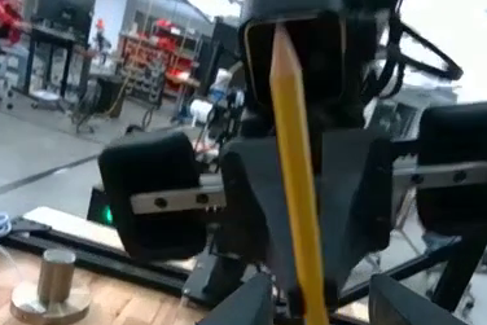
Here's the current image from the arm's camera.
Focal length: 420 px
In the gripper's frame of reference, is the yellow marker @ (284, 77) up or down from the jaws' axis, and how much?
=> up: 5.4 centimetres
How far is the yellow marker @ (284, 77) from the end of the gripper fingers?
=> 5.7 centimetres
